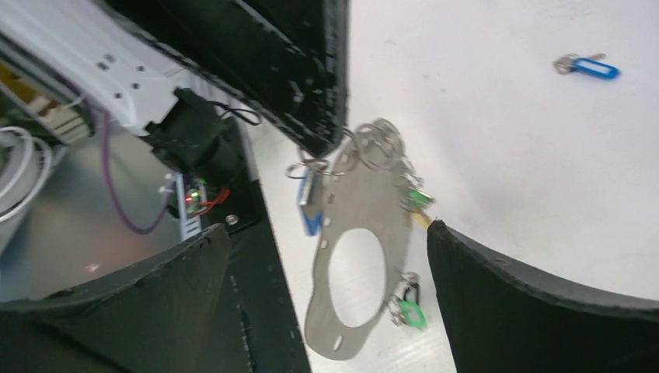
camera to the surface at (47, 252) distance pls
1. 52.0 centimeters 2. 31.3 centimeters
1

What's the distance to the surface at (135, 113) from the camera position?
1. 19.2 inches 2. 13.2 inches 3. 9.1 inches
2

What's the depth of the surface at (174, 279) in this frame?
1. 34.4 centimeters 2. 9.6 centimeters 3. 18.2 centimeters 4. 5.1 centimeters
2

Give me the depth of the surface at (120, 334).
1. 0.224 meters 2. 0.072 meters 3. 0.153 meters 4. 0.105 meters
2

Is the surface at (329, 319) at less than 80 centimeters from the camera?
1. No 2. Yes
2

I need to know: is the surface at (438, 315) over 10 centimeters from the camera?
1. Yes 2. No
1

